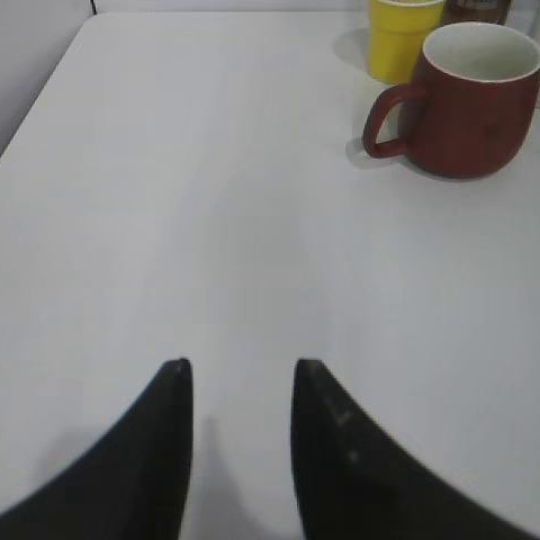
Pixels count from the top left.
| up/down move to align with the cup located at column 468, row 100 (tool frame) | up 3.4 centimeters |
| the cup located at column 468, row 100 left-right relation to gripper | right |
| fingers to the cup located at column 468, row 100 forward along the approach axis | 27.5 centimeters |
